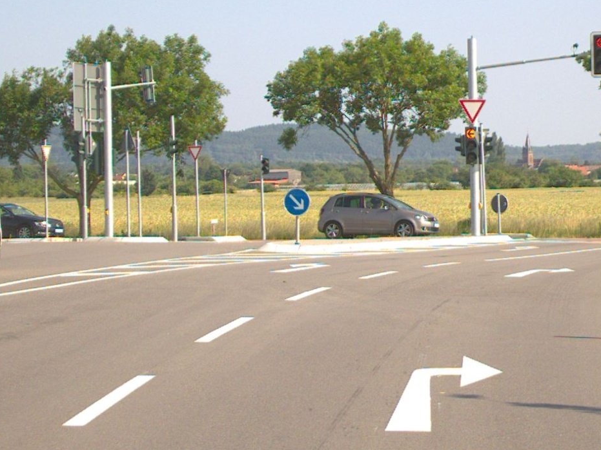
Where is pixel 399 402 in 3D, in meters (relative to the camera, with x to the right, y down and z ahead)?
(0.63, 1.13, 14.18)

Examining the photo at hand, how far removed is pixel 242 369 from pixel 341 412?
2.93m

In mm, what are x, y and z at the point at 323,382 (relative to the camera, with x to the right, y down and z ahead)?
(157, 1077, 15190)

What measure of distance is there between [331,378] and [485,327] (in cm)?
531

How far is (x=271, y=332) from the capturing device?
19.8 metres

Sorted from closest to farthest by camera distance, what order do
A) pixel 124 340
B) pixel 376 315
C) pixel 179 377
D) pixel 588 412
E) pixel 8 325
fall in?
pixel 588 412
pixel 179 377
pixel 124 340
pixel 8 325
pixel 376 315

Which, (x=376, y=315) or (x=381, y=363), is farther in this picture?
(x=376, y=315)

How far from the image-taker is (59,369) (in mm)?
16233

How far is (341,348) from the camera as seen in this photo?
59.4 ft

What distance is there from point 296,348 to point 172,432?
18.8ft

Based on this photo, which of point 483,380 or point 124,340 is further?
point 124,340

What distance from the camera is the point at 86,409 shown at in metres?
13.6

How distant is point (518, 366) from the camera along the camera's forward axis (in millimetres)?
16468

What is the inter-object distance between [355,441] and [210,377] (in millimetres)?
3728

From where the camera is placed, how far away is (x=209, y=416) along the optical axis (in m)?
13.1

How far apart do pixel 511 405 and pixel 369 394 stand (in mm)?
1114

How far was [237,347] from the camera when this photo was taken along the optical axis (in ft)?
59.5

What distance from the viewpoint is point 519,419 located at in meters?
13.1

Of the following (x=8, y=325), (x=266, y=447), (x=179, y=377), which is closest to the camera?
(x=266, y=447)

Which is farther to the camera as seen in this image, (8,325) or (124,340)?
(8,325)

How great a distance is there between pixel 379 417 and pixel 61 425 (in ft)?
6.20

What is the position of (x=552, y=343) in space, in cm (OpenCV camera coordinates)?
(217, 101, 1892)

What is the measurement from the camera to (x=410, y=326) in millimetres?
20621
